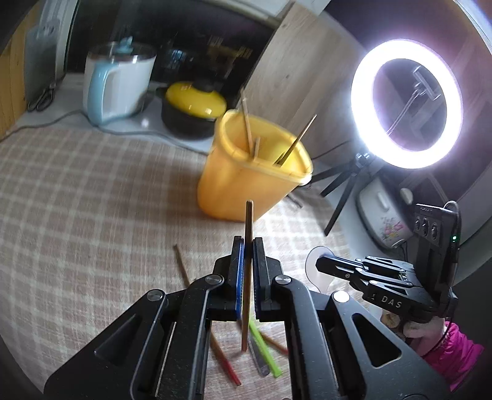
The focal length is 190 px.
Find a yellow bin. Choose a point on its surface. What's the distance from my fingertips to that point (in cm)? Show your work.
Where the fingertips would meet: pixel (246, 244), depth ≈ 13.1 cm
Yellow bin: pixel (246, 181), depth ≈ 23.8 cm
Ahead = object depth - fingertip depth = 23.8 - 13.1 = 10.7 cm
Right of the fingertips ≈ 0.0 cm
Down from the fingertips ≈ -5.2 cm
Distance = sqrt(ahead^2 + right^2 + down^2) = sqrt(10.7^2 + 0.0^2 + (-5.2)^2) = 11.9 cm
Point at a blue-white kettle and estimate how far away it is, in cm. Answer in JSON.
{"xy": [113, 86], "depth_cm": 25.2}
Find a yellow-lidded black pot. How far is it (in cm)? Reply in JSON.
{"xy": [190, 107], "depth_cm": 33.7}
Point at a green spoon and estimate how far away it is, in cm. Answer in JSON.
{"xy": [264, 347], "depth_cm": 19.8}
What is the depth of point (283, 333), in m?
0.241
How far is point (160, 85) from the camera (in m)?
0.464
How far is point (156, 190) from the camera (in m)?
0.293
